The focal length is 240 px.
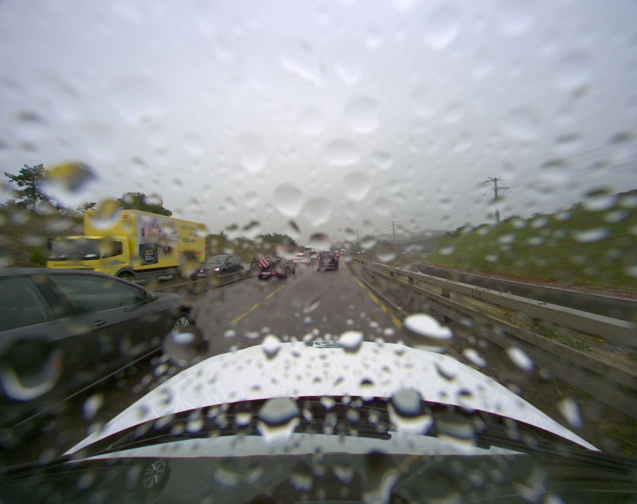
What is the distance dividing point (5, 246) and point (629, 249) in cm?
2806

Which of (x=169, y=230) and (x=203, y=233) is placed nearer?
(x=169, y=230)

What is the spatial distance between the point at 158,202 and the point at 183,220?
63.4 meters

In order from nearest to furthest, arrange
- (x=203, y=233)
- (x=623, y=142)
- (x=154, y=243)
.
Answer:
1. (x=623, y=142)
2. (x=154, y=243)
3. (x=203, y=233)

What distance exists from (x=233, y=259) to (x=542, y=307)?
39.6 ft

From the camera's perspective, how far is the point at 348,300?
23.8 feet

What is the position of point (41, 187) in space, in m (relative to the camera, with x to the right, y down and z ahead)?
(-44.94, -9.87, 38.02)

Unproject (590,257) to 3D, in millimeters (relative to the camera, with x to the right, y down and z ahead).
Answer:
(1932, 49, 1723)

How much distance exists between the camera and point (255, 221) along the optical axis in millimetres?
12661

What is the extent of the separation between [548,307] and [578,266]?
0.72 meters

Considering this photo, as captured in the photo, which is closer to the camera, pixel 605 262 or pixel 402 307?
pixel 605 262

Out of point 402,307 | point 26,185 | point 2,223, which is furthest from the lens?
point 26,185

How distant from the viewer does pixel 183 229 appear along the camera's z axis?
49.3 feet

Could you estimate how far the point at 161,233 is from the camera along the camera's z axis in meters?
13.1

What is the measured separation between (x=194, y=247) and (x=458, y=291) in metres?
16.5

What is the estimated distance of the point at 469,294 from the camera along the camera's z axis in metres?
3.74

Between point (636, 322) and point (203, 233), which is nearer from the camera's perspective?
point (203, 233)

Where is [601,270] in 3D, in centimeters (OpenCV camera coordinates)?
(195, 13, 167)

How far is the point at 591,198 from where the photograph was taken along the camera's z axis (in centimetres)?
179

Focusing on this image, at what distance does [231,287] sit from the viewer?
12254mm

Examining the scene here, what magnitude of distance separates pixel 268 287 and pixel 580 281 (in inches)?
392

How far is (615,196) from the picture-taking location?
174 cm

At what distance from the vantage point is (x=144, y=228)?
12253 millimetres
